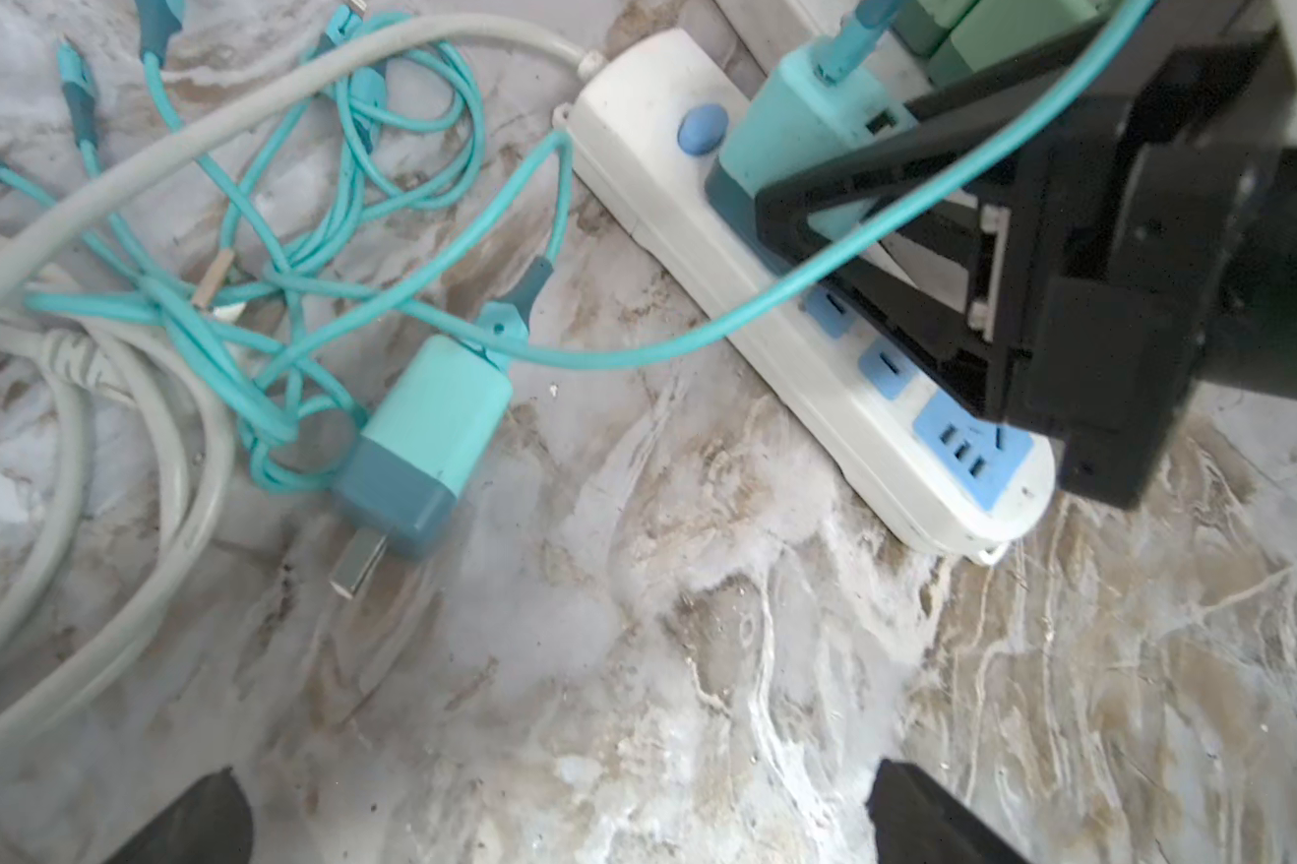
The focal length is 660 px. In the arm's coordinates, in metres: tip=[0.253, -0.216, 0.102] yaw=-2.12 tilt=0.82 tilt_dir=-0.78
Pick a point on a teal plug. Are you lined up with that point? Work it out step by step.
Teal plug: pixel (428, 435)
Spot straight below the gripper: (485, 738)
Error right in the picture ≈ -0.021 m
Error up in the picture ≈ 0.065 m
Picture right, in the arm's axes = (cos(yaw), sin(yaw)) = (cos(-2.12), sin(-2.12)) = (-0.522, -0.853)
Picture up, in the arm's axes = (-sin(yaw), cos(yaw)) = (0.853, -0.522)
Move = error right × picture right + error up × picture up = -0.021 × (-0.522, -0.853) + 0.065 × (0.853, -0.522) = (0.066, -0.016) m
Goal = tip + move = (0.253, -0.216) + (0.066, -0.016) = (0.319, -0.232) m
Length of the move = √(0.066² + (-0.016)²) = 0.068 m
Lined up (within 0.02 m)? 0.068 ≥ 0.02, so no
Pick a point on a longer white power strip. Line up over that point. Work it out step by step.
Longer white power strip: pixel (841, 377)
Spot straight below the gripper: (485, 738)
Error right in the picture ≈ 0.101 m
Error up in the picture ≈ 0.094 m
Picture right, in the arm's axes = (cos(yaw), sin(yaw)) = (cos(-2.12), sin(-2.12)) = (-0.522, -0.853)
Picture up, in the arm's axes = (-sin(yaw), cos(yaw)) = (0.853, -0.522)
Move = error right × picture right + error up × picture up = 0.101 × (-0.522, -0.853) + 0.094 × (0.853, -0.522) = (0.027, -0.135) m
Goal = tip + move = (0.253, -0.216) + (0.027, -0.135) = (0.280, -0.351) m
Length of the move = √(0.027² + (-0.135)²) = 0.138 m
Lined up to begin with (within 0.02 m)? 0.138 ≥ 0.02, so no
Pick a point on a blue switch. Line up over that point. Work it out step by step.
Blue switch: pixel (704, 127)
Spot straight below the gripper: (485, 738)
Error right in the picture ≈ 0.059 m
Error up in the picture ≈ 0.168 m
Picture right, in the arm's axes = (cos(yaw), sin(yaw)) = (cos(-2.12), sin(-2.12)) = (-0.522, -0.853)
Picture up, in the arm's axes = (-sin(yaw), cos(yaw)) = (0.853, -0.522)
Move = error right × picture right + error up × picture up = 0.059 × (-0.522, -0.853) + 0.168 × (0.853, -0.522) = (0.113, -0.138) m
Goal = tip + move = (0.253, -0.216) + (0.113, -0.138) = (0.366, -0.354) m
Length of the move = √(0.113² + (-0.138)²) = 0.178 m
Lined up to begin with (within 0.02 m)? 0.178 ≥ 0.02, so no
